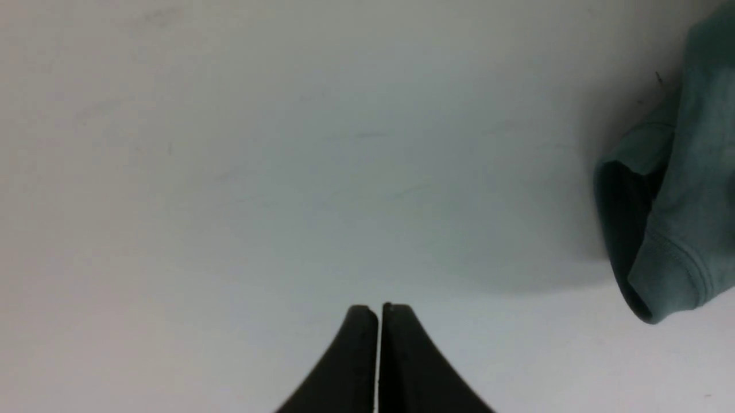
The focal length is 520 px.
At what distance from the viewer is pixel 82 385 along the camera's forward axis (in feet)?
0.90

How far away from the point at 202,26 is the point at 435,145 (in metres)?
0.12

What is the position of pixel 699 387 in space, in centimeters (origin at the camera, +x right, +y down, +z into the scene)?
(18.7, 9.9, 29.4)

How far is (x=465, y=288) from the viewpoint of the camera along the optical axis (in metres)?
0.27

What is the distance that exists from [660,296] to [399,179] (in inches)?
5.00

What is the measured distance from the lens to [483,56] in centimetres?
24.3

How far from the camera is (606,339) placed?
0.28 metres

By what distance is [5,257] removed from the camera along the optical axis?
25.5 centimetres

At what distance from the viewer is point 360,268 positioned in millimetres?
265

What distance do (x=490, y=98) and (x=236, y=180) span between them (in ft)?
0.42

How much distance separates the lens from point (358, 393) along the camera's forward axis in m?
0.08

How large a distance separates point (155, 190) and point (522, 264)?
7.35 inches

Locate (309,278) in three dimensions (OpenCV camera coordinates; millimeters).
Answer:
(-31, 34, 265)

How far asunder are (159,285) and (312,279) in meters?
0.08

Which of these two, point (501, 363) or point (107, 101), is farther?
point (501, 363)

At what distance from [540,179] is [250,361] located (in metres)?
0.18

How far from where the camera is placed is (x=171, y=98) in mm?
241

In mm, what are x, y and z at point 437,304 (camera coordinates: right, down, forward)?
(36, 48, 272)

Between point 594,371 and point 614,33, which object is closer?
point 614,33

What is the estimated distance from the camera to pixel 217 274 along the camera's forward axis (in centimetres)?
26.2

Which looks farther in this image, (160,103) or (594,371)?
(594,371)
